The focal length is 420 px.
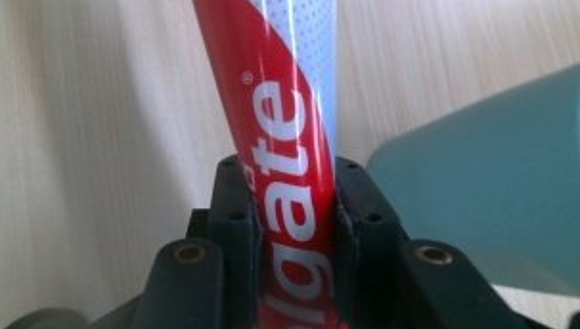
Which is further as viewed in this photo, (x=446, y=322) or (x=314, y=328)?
(x=314, y=328)

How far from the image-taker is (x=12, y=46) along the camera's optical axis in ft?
0.449

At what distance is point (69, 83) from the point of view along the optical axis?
0.479 ft

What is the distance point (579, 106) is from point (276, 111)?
112mm

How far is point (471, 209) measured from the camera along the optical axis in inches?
6.39

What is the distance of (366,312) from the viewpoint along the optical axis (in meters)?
0.075

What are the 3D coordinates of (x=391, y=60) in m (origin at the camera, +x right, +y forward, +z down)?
(0.059, 0.250, -0.061)

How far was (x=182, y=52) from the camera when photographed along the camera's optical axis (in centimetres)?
17.4

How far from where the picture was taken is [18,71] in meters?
0.137

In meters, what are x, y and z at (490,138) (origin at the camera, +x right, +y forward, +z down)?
(0.073, 0.159, -0.009)

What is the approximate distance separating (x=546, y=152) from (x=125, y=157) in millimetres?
144

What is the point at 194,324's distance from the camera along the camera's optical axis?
5.2 centimetres

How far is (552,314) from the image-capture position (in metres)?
0.293

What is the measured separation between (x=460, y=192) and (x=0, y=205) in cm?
16.4

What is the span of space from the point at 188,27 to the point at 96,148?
0.222 feet

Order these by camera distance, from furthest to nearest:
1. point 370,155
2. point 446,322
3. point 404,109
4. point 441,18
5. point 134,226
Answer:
1. point 441,18
2. point 404,109
3. point 370,155
4. point 134,226
5. point 446,322

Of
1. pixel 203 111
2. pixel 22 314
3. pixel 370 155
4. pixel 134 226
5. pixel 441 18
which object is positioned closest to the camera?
pixel 22 314

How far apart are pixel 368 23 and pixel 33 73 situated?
0.179 m

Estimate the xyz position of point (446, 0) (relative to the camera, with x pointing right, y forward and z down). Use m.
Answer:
(0.106, 0.293, -0.112)

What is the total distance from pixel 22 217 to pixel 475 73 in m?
0.282

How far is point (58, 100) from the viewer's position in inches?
5.62

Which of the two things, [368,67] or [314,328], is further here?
[368,67]

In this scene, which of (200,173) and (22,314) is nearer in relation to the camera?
(22,314)
